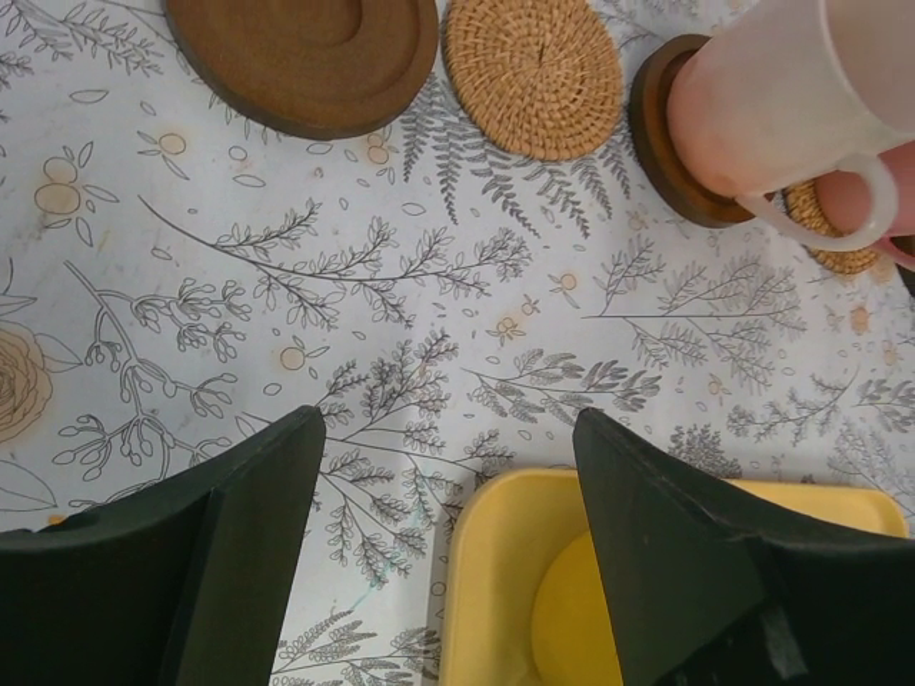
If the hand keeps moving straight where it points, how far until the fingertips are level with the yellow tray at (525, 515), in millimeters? Something like 18 millimeters.
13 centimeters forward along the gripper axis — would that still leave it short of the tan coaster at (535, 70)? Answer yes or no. Yes.
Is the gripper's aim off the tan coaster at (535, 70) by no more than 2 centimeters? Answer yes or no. No.
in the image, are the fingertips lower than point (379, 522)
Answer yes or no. No.
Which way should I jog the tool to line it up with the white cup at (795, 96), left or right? Hmm, right.
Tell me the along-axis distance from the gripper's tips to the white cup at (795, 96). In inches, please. Approx. 5.8 inches.
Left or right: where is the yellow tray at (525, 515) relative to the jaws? Right, I think.
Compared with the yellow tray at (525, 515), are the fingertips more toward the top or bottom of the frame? The fingertips are closer to the top edge than the yellow tray at (525, 515).
